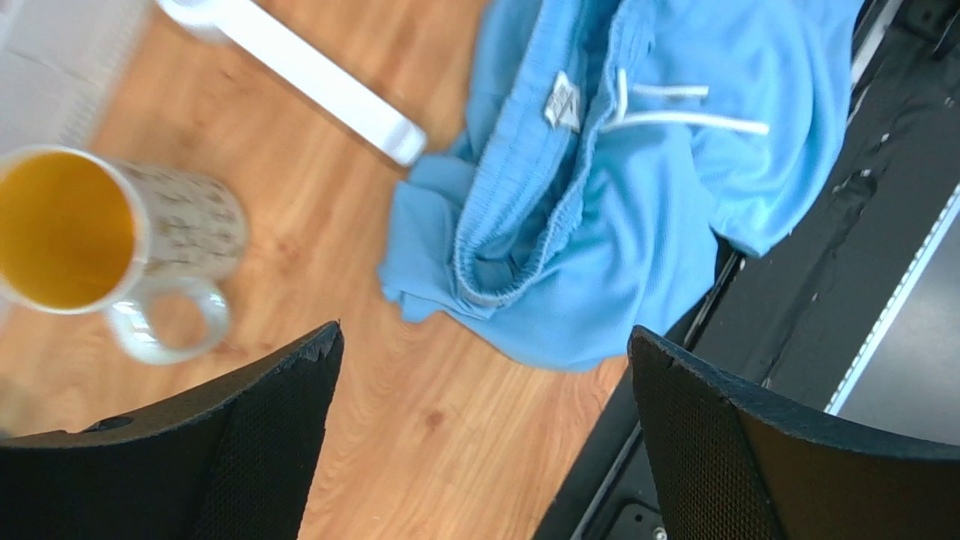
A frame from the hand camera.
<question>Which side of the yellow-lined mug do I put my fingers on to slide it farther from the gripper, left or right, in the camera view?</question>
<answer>right</answer>
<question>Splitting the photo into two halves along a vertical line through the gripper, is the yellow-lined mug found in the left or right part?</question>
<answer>left</answer>
